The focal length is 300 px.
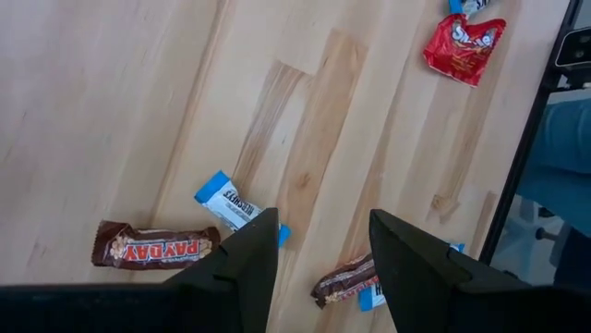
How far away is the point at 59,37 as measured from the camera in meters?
0.224

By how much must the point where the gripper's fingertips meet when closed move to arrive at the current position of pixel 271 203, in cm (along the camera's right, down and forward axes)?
(-3.5, 1.4, 17.7)

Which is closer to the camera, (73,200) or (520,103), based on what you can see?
(73,200)

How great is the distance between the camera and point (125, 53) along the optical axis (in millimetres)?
237

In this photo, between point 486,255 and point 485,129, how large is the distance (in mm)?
157

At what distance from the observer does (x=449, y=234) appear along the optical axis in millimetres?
351

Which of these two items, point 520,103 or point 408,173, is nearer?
point 408,173

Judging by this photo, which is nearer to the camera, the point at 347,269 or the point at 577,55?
the point at 347,269

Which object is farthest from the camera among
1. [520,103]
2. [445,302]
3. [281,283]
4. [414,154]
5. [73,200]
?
[520,103]

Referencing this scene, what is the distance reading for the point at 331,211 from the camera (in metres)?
0.304

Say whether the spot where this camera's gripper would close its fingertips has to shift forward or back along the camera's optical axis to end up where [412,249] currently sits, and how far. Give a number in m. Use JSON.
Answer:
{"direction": "back", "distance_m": 0.034}

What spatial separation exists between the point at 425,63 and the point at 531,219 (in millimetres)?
1399

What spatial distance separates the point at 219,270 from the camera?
6.3 cm

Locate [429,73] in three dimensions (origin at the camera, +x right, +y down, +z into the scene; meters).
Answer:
(0.141, -0.102, 0.318)

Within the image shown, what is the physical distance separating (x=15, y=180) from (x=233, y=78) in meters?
0.186

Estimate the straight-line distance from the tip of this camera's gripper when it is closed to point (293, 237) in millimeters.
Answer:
193

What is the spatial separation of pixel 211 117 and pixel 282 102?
6.5cm

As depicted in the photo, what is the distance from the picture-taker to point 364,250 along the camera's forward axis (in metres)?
0.321

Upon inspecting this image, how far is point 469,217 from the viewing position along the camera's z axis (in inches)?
14.03

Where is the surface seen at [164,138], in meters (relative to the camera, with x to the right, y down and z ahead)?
(-0.113, -0.026, 0.253)

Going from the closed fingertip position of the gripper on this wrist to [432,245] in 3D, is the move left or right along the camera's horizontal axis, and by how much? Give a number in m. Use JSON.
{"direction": "right", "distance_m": 0.024}

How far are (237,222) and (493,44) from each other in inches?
12.49

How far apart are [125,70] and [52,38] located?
5.2 centimetres

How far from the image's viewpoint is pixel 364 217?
1.037 feet

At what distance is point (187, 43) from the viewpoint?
9.81 inches

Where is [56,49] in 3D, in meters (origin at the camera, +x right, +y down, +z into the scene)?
(-0.183, -0.091, 0.224)

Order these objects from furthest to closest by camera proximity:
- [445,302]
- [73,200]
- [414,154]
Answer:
[414,154] → [73,200] → [445,302]
